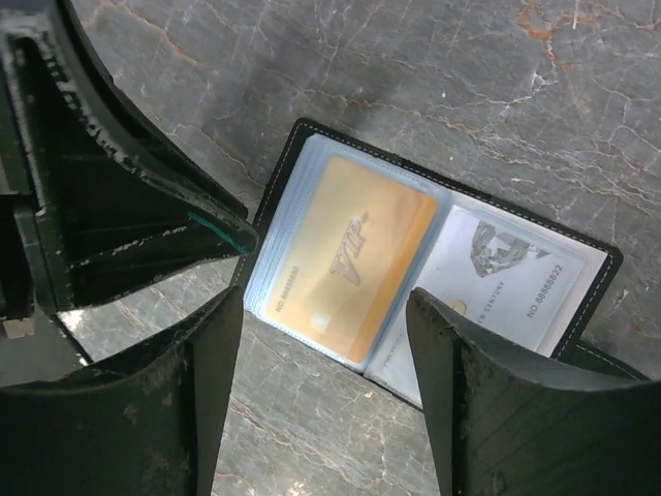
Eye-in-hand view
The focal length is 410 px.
If this photo were rotated 90 degrees counterclockwise, would the pale card located at (x=506, y=273) end up above or below the orange card located at (x=351, y=259)?
above
Which direction, left or right in the image, do you nudge the pale card located at (x=506, y=273) to move it farther from the orange card located at (x=351, y=259)?
right
